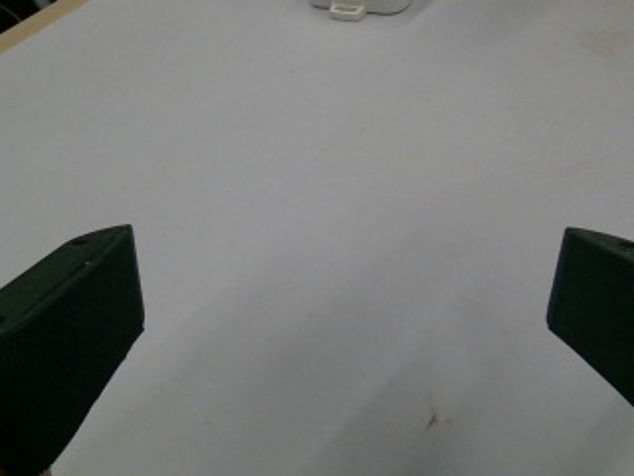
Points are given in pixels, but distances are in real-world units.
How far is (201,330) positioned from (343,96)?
13.7cm

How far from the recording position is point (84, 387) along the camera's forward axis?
0.074 m

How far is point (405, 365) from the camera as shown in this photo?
0.142 m

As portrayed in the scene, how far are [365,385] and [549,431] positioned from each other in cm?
5.5

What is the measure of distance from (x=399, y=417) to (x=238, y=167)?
0.432 feet

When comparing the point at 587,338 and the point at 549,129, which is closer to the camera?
the point at 587,338

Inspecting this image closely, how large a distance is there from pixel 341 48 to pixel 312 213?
11.7cm

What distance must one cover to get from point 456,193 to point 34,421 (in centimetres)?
15.7

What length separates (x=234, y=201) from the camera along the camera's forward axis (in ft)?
0.640

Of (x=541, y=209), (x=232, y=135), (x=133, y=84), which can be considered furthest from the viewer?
(x=133, y=84)

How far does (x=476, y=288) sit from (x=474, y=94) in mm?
104

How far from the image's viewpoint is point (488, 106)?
199 mm

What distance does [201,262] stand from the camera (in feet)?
0.590

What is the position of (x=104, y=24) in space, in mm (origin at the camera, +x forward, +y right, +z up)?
(316, -160, 160)

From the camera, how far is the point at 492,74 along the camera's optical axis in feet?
0.693

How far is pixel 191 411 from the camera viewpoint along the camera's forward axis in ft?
0.479

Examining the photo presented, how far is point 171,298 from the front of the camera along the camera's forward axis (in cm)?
17.2

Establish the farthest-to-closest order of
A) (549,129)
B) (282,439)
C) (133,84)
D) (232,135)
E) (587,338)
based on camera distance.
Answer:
(133,84), (232,135), (549,129), (282,439), (587,338)

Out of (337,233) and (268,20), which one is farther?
(268,20)

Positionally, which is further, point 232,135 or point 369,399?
point 232,135

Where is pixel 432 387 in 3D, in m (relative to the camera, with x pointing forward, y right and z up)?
(0.137, 0.037, -0.048)

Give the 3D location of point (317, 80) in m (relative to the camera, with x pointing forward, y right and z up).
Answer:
(0.233, 0.000, 0.086)

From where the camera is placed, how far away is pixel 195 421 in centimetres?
14.4
